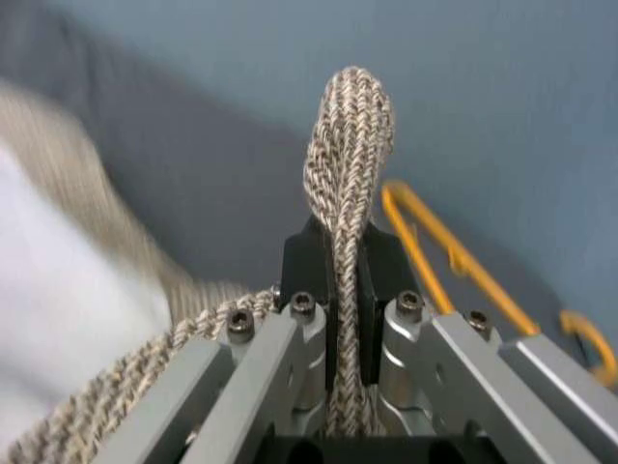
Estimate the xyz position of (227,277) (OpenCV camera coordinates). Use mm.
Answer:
(-65, 27, 257)

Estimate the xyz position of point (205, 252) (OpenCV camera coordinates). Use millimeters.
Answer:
(-85, 12, 264)

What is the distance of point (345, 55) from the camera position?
0.42m

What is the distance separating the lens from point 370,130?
0.435 feet

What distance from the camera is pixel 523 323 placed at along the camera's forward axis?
320 mm

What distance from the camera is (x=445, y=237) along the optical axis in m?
0.37

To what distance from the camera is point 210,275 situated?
0.834 feet

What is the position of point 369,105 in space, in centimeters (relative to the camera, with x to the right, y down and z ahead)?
(2.7, -4.2, 13.6)

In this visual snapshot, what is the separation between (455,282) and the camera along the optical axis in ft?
1.11

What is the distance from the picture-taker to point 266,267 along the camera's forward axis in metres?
0.27

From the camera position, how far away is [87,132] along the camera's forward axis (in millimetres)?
297

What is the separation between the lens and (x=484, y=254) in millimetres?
401
